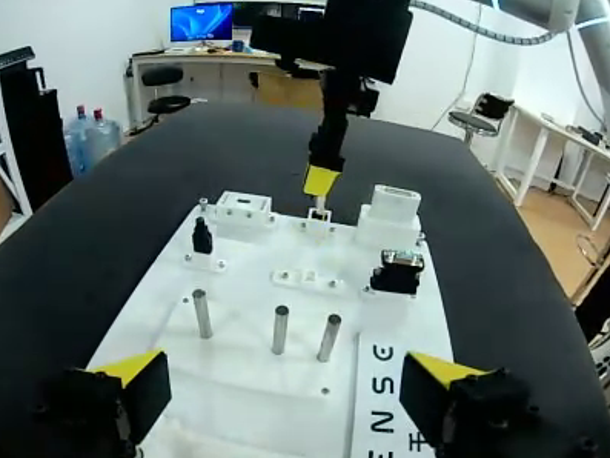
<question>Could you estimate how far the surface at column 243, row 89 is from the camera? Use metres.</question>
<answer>Measured from the camera, the surface at column 243, row 89 is 2.71 m away.</answer>
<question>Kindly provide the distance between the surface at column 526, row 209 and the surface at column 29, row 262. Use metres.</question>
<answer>The straight-line distance between the surface at column 526, row 209 and the surface at column 29, row 262 is 2.92 m.</answer>
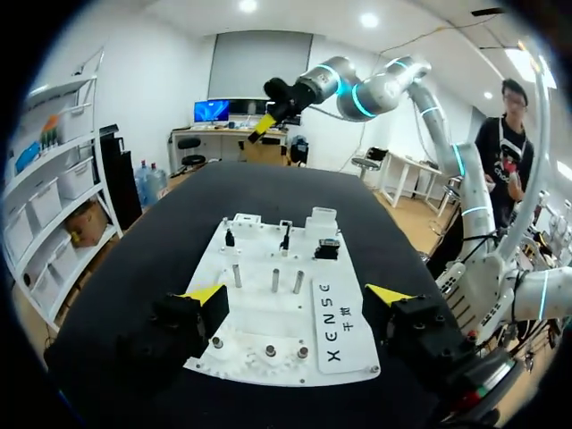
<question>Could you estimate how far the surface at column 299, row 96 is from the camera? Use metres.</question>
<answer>Measured from the camera, the surface at column 299, row 96 is 0.37 m away.</answer>
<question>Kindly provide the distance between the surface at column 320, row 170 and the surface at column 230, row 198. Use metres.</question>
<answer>The straight-line distance between the surface at column 320, row 170 and the surface at column 230, row 198 is 0.49 m.</answer>
